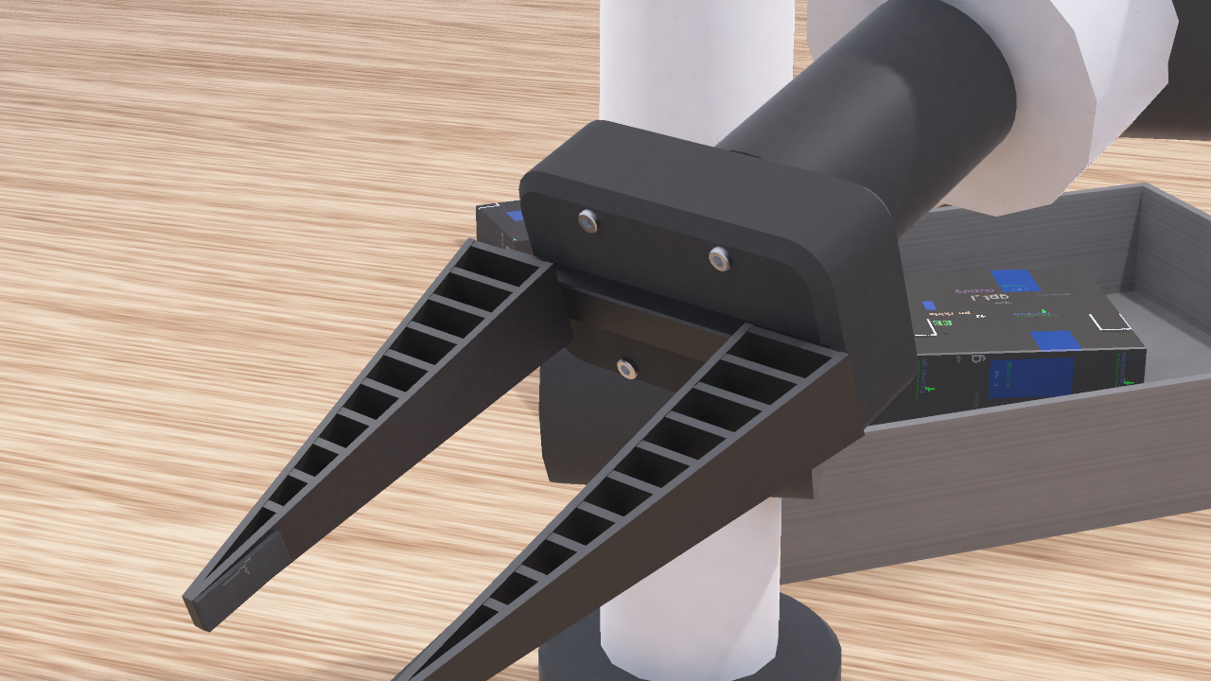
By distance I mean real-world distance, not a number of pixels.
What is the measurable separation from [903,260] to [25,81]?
3.085 feet

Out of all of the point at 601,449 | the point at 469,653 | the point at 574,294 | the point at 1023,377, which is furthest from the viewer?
the point at 1023,377

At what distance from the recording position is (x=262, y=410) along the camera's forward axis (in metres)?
1.319

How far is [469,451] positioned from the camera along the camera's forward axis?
4.138 feet

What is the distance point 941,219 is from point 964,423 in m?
0.325

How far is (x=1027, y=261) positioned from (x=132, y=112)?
0.832 m

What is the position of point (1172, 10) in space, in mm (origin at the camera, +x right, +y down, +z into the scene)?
(126, -73, 504)

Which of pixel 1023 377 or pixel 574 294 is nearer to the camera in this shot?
pixel 574 294

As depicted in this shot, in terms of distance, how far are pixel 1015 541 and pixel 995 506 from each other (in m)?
0.025

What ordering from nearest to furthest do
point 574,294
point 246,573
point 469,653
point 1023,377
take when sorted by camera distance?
point 469,653, point 246,573, point 574,294, point 1023,377

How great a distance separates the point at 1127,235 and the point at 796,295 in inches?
42.68

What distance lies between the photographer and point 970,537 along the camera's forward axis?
1139 mm

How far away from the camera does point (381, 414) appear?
0.451m

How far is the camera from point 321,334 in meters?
1.431

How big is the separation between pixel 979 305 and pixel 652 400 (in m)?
0.444

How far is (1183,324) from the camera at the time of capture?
142.6 centimetres

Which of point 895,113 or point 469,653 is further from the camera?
point 895,113

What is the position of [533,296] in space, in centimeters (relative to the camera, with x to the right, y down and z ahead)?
(-1.5, -0.9, 46.1)

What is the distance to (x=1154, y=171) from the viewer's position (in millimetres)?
1738

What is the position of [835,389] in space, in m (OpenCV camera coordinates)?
(0.043, 0.009, 0.419)

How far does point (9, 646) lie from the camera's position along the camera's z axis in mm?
1059

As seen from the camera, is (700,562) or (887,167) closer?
(887,167)

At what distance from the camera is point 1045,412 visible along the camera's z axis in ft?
3.702
